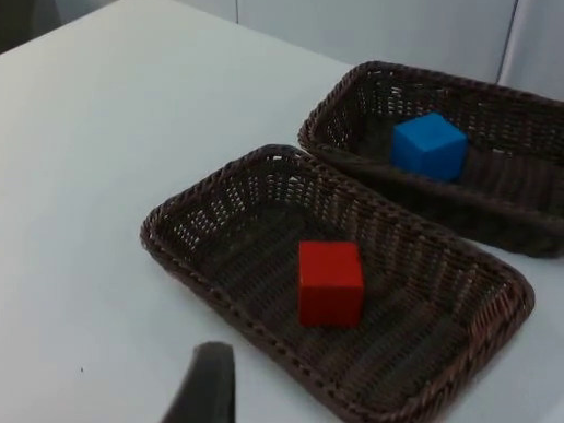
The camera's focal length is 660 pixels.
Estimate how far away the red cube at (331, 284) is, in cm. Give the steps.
True span ≈ 6.8 cm
Edges: (331, 243), (331, 325)
Span in the image = 325 - 243 = 82 px
Distance from the camera = focal length × true span / span in the image = 660 × 6.8 / 82 = 54.7 cm
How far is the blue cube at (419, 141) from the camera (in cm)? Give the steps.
True span ≈ 7.1 cm
Edges: (394, 134), (465, 155)
Span in the image = √((465 - 394)² + (155 - 134)²) = 74 px
Distance from the camera = focal length × true span / span in the image = 660 × 7.1 / 74 = 63.3 cm
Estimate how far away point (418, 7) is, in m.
0.783
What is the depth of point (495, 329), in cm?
48.5
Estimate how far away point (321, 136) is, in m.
0.681
